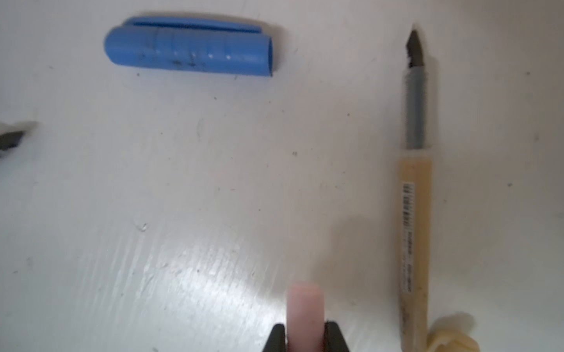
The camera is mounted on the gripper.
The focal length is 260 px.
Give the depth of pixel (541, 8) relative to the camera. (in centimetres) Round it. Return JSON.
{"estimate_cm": 9}

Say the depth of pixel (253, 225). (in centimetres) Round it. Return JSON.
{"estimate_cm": 11}

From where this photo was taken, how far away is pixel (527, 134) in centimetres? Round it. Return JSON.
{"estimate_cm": 10}

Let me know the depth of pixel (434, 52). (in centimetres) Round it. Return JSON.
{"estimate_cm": 10}

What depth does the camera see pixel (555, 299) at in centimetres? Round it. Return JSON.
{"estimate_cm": 10}

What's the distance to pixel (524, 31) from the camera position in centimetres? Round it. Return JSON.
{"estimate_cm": 9}

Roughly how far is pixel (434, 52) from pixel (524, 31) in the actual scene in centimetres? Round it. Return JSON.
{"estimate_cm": 3}

